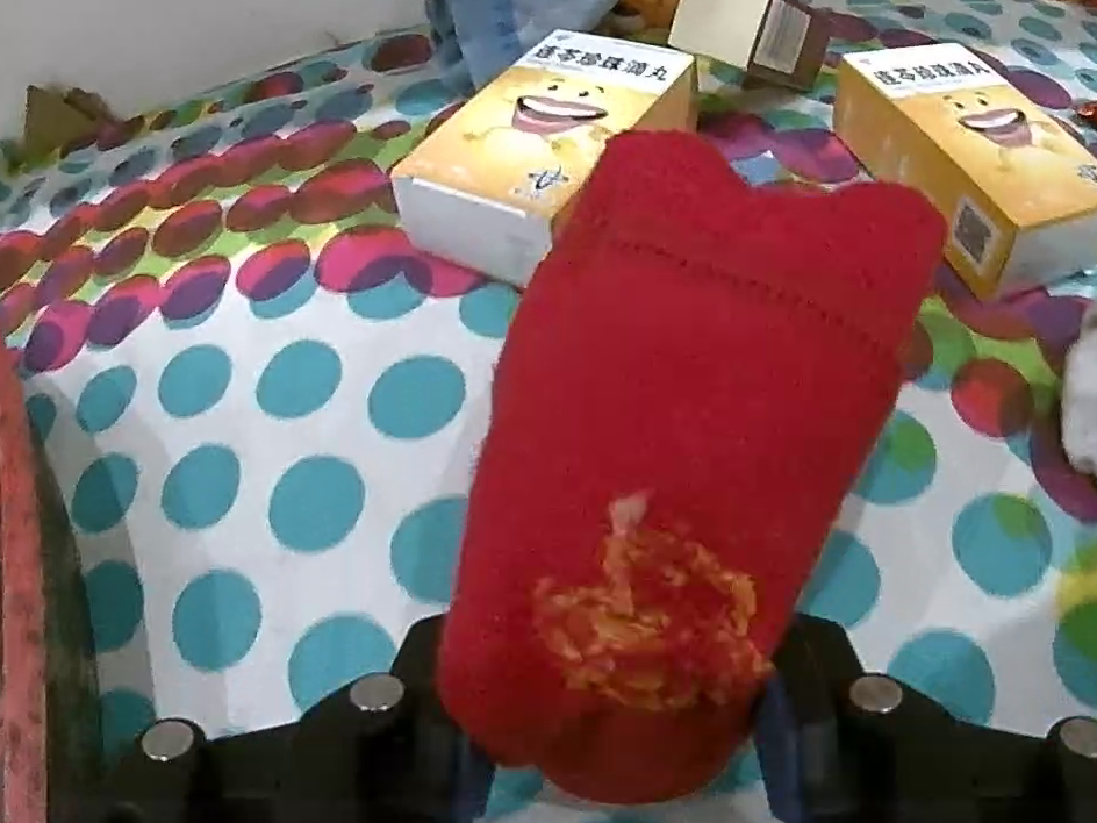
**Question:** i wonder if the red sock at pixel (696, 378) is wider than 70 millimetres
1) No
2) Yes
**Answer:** 1) No

